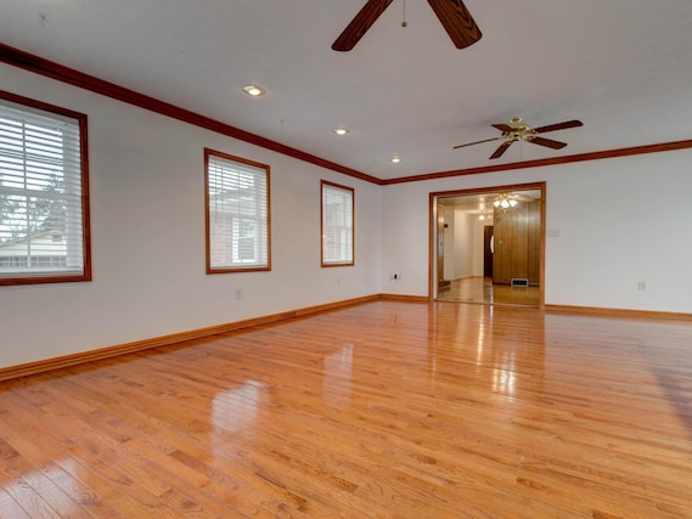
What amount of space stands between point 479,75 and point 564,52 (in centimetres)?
63

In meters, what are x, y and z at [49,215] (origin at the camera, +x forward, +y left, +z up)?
(3.00, 2.46, 0.36)

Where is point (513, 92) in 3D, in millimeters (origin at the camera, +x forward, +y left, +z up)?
(3500, -1604, 1593)

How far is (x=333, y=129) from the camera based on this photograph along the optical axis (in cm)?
456

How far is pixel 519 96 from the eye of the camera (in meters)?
3.58

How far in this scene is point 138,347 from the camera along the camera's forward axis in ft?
11.7

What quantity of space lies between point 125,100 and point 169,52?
38.2 inches

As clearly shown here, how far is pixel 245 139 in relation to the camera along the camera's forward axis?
4.66 metres

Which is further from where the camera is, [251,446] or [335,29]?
[335,29]

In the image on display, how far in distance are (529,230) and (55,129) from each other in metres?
10.00

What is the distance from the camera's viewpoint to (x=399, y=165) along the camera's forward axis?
21.1 ft

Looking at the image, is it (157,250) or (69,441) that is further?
(157,250)

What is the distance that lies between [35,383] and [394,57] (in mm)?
3673

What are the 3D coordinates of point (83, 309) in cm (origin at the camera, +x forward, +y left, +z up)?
(318, 231, -44)

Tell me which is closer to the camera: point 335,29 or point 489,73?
point 335,29

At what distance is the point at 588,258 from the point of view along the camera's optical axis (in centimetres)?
577

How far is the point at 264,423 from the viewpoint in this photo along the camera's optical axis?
2.03 metres

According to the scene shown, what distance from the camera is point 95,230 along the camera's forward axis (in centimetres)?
324

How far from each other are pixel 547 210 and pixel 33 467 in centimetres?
670

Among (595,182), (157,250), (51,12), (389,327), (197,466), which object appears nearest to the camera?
(197,466)

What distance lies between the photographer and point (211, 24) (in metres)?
2.48

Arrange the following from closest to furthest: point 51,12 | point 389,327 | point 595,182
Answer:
point 51,12
point 389,327
point 595,182

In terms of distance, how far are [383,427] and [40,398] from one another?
7.44 feet
